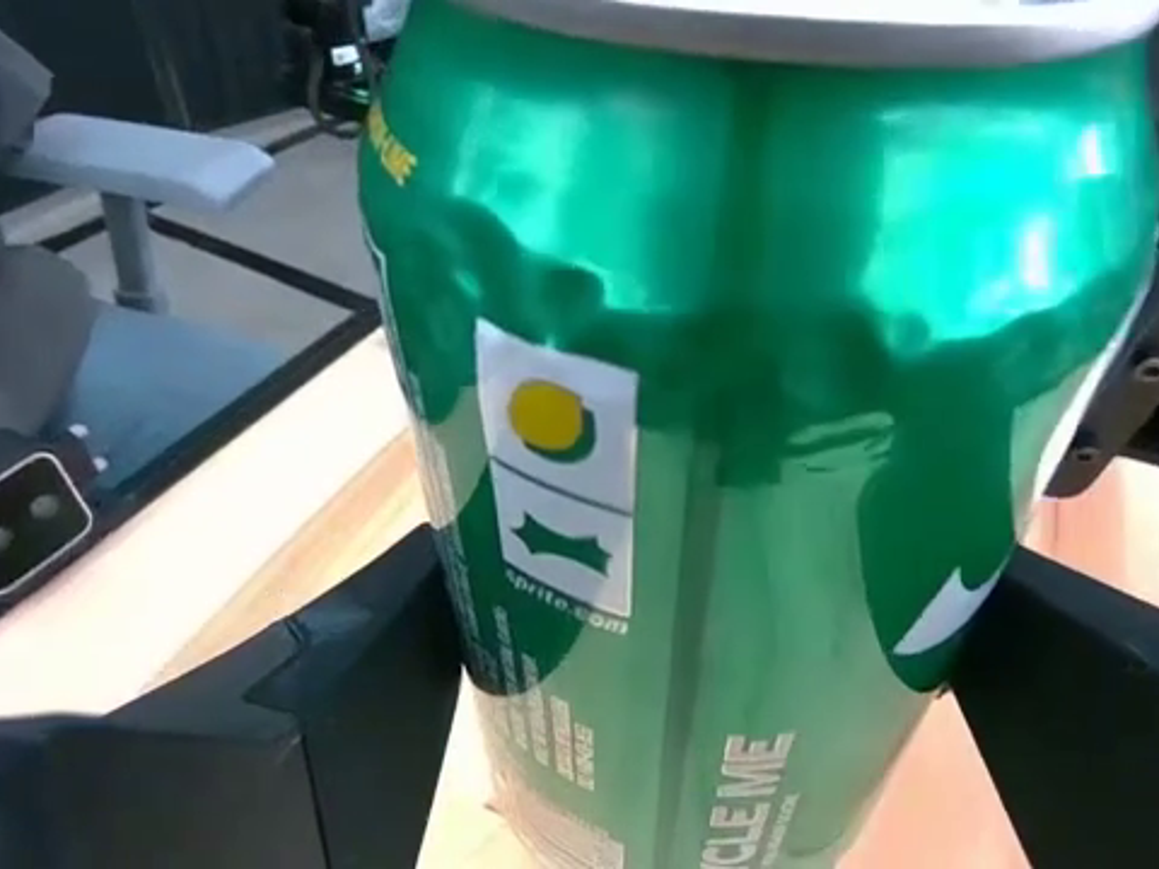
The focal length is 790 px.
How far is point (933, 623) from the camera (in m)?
0.07
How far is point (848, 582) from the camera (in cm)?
6.5
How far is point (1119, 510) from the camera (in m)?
0.39
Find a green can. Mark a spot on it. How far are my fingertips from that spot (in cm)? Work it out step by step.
Where the fingertips would meet: at (723, 560), depth ~ 10.9 cm
Green can: at (761, 232), depth ~ 5.1 cm
Ahead = object depth - fingertip depth = 5.1 - 10.9 = -5.8 cm
Right of the fingertips ~ -0.3 cm
Down from the fingertips ~ -3.1 cm
Total distance = sqrt(ahead**2 + right**2 + down**2) = sqrt((-5.8)**2 + (-0.3)**2 + (-3.1)**2) = 6.6 cm
